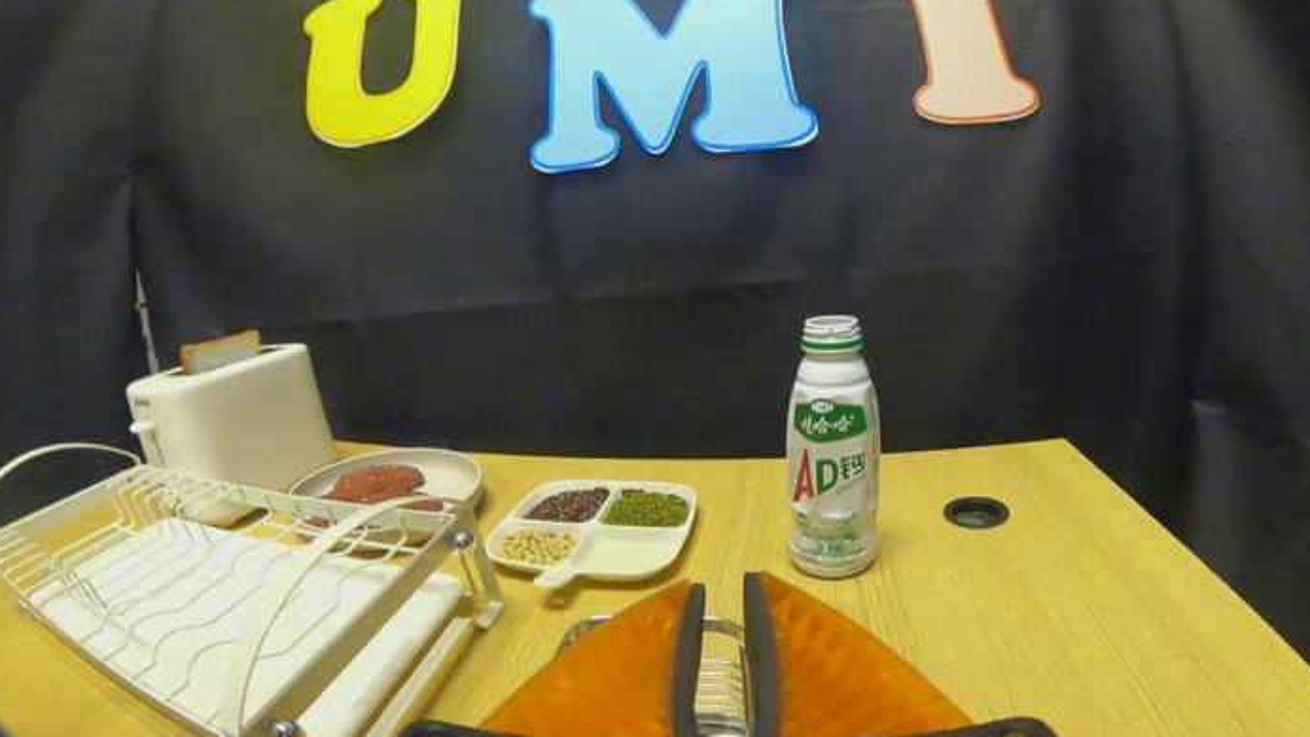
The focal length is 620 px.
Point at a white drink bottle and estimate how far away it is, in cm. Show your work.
Location: (835, 446)
Edge pixels: (786, 446), (881, 446)
Apparent span = 881 - 786 = 95 px
Physical span: about 5.8 cm
Depth = focal length * physical span / apparent span = 620 * 5.8 / 95 = 37.9 cm
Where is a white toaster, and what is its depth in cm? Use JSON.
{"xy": [231, 412], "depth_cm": 44.3}
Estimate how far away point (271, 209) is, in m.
0.717
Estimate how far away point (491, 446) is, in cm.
77.1
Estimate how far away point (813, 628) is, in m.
0.112
